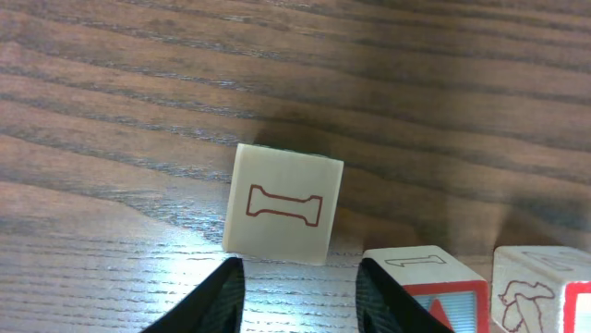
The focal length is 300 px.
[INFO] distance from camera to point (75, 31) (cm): 10.6
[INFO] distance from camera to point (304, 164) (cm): 8.0
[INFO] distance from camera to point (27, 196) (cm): 11.0
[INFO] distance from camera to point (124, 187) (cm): 11.0
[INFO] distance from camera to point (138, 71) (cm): 10.7
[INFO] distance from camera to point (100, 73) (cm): 10.7
